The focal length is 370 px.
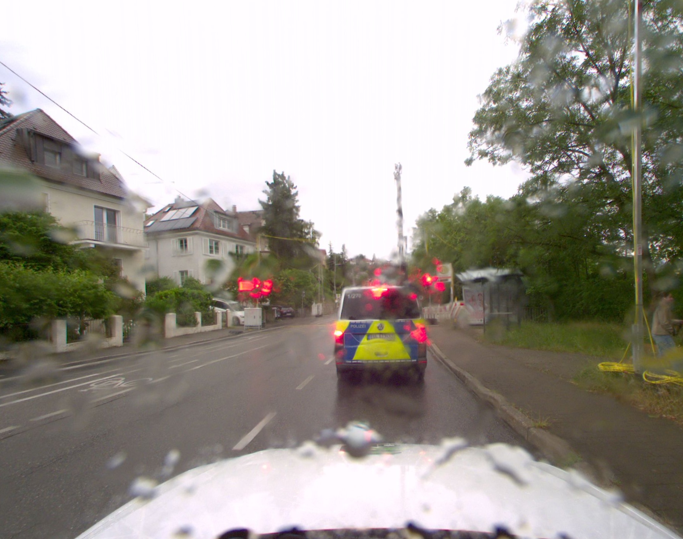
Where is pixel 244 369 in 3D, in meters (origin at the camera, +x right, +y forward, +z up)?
(-2.36, 9.02, -2.45)

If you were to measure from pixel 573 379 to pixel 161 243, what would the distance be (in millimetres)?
38110

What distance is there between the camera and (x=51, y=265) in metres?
15.3

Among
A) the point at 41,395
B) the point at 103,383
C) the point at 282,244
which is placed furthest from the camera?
the point at 282,244

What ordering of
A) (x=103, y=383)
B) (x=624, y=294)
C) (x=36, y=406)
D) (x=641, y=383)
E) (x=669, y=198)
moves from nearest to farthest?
1. (x=641, y=383)
2. (x=36, y=406)
3. (x=103, y=383)
4. (x=669, y=198)
5. (x=624, y=294)

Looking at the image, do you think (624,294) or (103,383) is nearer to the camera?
(103,383)

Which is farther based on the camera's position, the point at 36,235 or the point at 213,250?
the point at 213,250

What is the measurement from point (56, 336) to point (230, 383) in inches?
325

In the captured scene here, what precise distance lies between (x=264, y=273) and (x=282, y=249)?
2426cm

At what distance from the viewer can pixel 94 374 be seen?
863 cm

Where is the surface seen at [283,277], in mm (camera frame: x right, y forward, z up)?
(-4664, 30686, -769)

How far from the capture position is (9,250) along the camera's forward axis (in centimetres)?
1445

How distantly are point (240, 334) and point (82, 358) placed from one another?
30.0 feet

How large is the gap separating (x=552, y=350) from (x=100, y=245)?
23659 mm

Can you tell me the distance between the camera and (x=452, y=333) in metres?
15.9

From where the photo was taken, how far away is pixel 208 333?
20.2 metres

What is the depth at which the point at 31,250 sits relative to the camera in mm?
14799

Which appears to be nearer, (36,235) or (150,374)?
(150,374)

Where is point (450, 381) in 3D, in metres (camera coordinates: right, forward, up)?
(2.22, 7.16, -2.24)

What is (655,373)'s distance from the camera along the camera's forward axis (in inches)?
171

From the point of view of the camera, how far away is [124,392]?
6.73 metres

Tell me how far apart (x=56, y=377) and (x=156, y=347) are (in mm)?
6016

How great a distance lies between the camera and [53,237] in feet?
53.5
